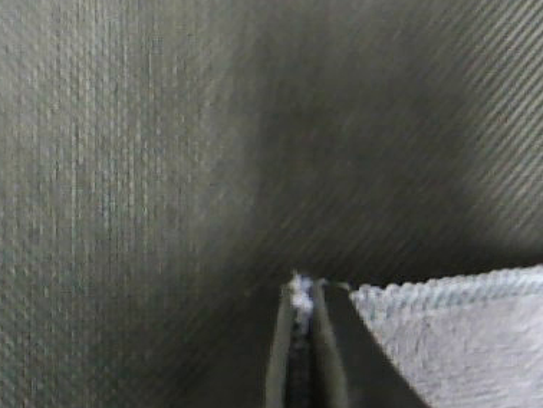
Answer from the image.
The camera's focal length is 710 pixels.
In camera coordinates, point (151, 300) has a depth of 5.4 inches.
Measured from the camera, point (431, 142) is 5.5 inches away.
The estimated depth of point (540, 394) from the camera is 5.3 inches.
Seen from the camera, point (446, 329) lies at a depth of 5.3 inches.
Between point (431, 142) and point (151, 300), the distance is 2.5 inches.
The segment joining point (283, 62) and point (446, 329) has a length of 2.4 inches.
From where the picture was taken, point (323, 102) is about 5.5 inches away.
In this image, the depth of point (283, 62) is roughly 5.5 inches.
